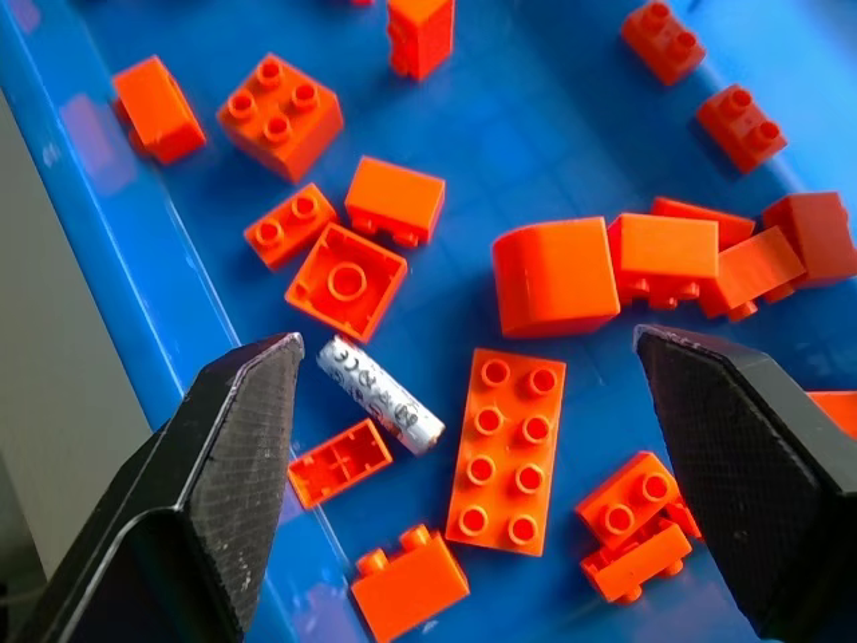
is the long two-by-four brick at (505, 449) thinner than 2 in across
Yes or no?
yes
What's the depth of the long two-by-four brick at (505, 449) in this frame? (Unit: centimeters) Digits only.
16.4
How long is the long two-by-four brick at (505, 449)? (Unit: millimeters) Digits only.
59
